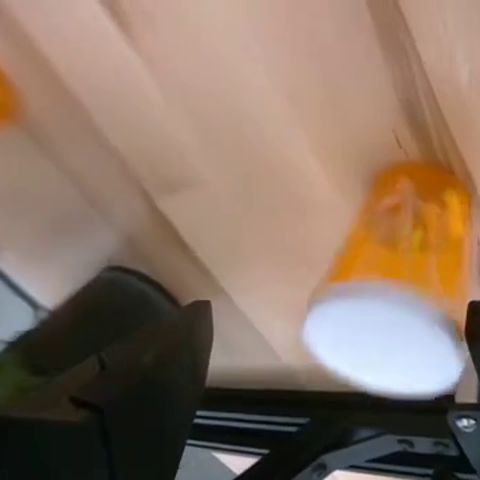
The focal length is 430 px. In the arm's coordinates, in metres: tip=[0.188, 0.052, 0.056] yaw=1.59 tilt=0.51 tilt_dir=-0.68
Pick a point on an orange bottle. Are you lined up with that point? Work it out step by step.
Orange bottle: pixel (392, 274)
Spot straight below the gripper: (345, 315)
Error right in the image ~ 0.009 m
Error up in the image ~ 0.011 m
Image right, in the arm's axes = (cos(yaw), sin(yaw)) = (cos(1.59), sin(1.59)) = (-0.019, 1.000)
Image up, in the arm's axes = (-sin(yaw), cos(yaw)) = (-1.000, -0.019)
Move = error right * image right + error up * image up = 0.009 * (-0.019, 1.000) + 0.011 * (-1.000, -0.019) = (-0.011, 0.009) m
Goal = tip + move = (0.188, 0.052) + (-0.011, 0.009) = (0.177, 0.061) m
Distance to move = sqrt((-0.011)**2 + 0.009**2) = 0.014 m
Lined up (within 0.02 m)? 0.014 < 0.02, so yes
